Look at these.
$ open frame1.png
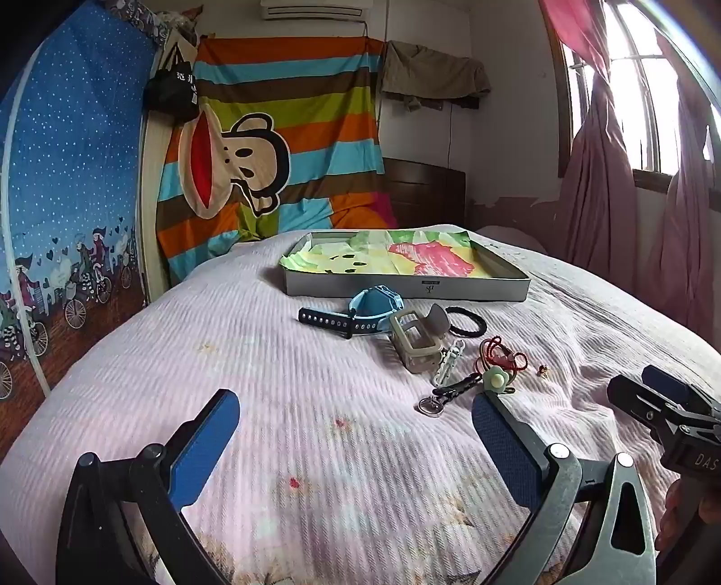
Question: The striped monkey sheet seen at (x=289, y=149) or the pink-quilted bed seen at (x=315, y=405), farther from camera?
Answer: The striped monkey sheet

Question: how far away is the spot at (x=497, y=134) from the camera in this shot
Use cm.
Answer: 136.4 centimetres

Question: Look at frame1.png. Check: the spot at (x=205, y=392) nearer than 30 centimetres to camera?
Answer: Yes

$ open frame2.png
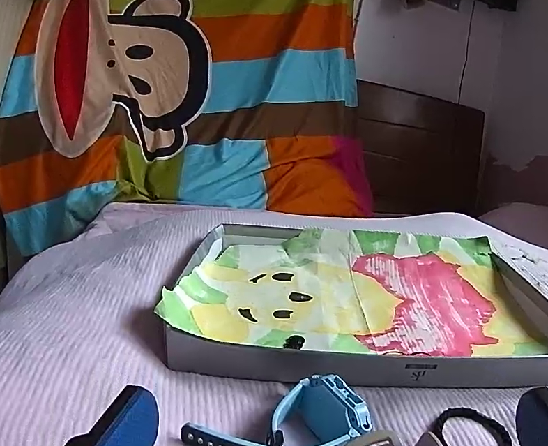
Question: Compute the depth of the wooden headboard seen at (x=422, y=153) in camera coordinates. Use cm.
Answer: 176.5 centimetres

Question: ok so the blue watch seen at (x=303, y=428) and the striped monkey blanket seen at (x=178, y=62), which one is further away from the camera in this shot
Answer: The striped monkey blanket

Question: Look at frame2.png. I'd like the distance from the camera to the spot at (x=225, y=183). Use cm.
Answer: 132.7 centimetres

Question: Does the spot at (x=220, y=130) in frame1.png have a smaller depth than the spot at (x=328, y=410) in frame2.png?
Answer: No

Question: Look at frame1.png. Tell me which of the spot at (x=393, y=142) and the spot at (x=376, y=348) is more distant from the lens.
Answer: The spot at (x=393, y=142)

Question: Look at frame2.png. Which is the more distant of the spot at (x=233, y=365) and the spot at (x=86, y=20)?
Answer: The spot at (x=86, y=20)

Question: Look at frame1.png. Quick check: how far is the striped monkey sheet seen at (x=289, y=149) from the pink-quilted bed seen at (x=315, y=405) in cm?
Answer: 163.5 centimetres

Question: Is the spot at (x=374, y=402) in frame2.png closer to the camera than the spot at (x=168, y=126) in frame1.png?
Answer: Yes

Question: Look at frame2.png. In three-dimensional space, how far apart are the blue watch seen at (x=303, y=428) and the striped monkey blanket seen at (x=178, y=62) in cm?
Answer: 147.7 centimetres

